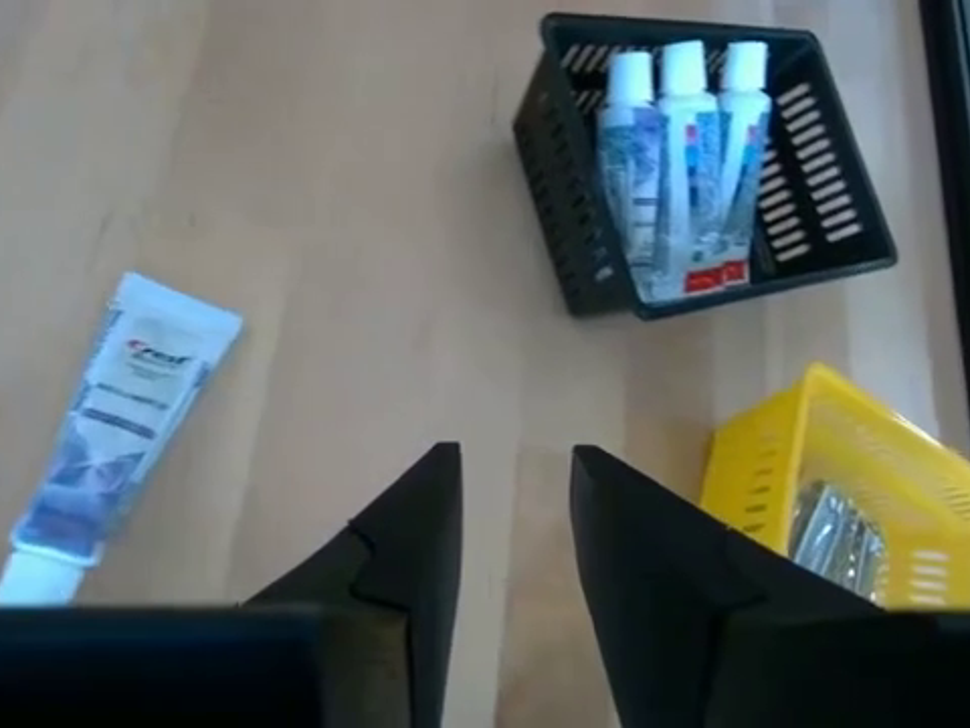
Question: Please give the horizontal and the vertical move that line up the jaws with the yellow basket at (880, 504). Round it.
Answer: For a straight-on approach to the yellow basket at (880, 504), shift the end effector 18 centimeters right and 11 centimeters down.

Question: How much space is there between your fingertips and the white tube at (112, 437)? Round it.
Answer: The distance from the fingertips to the white tube at (112, 437) is 12 centimeters.

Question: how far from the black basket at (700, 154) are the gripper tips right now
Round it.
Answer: The Euclidean distance from the gripper fingertips to the black basket at (700, 154) is 20 centimeters.

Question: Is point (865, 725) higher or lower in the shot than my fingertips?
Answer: Point (865, 725) is lower in the shot.

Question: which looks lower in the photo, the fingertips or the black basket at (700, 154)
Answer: In the photo, the fingertips appear lower than the black basket at (700, 154).

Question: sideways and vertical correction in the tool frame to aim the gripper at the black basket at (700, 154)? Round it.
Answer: The sideways and vertical offset from the gripper's axis to the black basket at (700, 154) is 8 centimeters right and 4 centimeters up.

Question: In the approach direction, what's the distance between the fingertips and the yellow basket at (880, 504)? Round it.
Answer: Along the tool axis, the yellow basket at (880, 504) sits beyond the tool tip by 16 centimeters.

